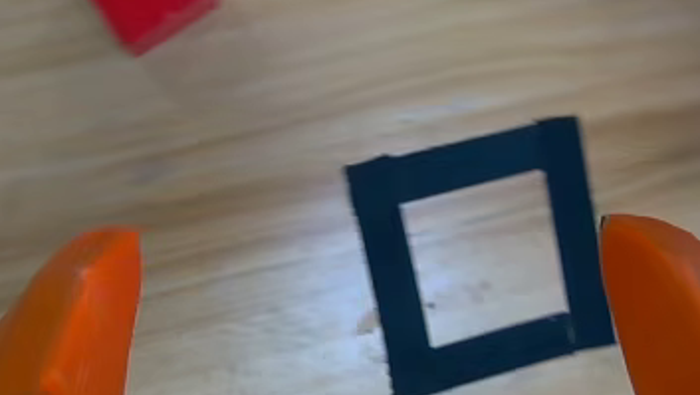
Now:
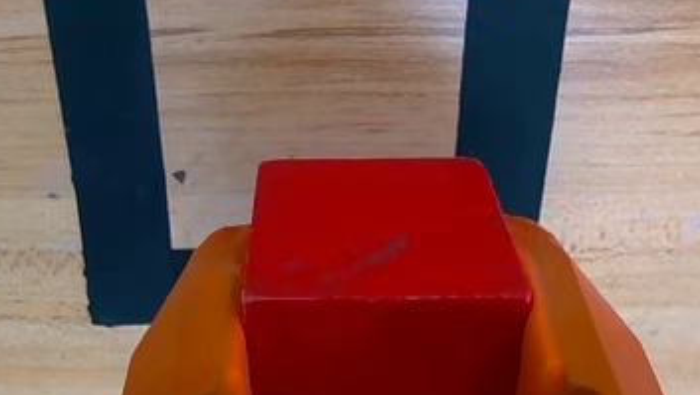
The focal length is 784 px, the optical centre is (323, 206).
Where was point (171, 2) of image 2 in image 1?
[415, 220]
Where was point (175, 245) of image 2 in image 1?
[433, 345]
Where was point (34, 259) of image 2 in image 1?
[362, 371]
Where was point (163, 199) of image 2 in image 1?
[424, 320]
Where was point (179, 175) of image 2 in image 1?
[431, 305]
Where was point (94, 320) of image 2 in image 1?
out of view
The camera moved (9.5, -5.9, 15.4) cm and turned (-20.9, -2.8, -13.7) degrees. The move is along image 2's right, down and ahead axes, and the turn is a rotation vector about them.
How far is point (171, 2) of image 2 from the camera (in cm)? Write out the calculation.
Match in image 1: (415, 220)
Lens distortion: small
With the camera's turn undone = (415, 220) rotated by (20.9, 2.8, 13.7) degrees = (490, -47)
Disparity in x = 490 − 171 = 319 px
Pixels from centre = 490 − 323 = 167 px
Depth = (focal length × move right − pixels from centre × move ahead) / disparity = (784 × 9.5 − 167 × 15.4) / 319 = (7448 − 2571.8) / 319 = 4876.2 / 319 = 15.3 cm
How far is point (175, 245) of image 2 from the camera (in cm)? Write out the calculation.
Match in image 1: (433, 345)
Lens distortion: small
With the camera's turn undone = (433, 345) rotated by (20.9, 2.8, 13.7) degrees = (470, 86)
Disparity in x = 470 − 175 = 295 px
Pixels from centre = 470 − 323 = 147 px
Depth = (focal length × move right − pixels from centre × move ahead) / disparity = (784 × 9.5 − 147 × 15.4) / 295 = (7448 − 2263.8) / 295 = 5184.2 / 295 = 17.6 cm
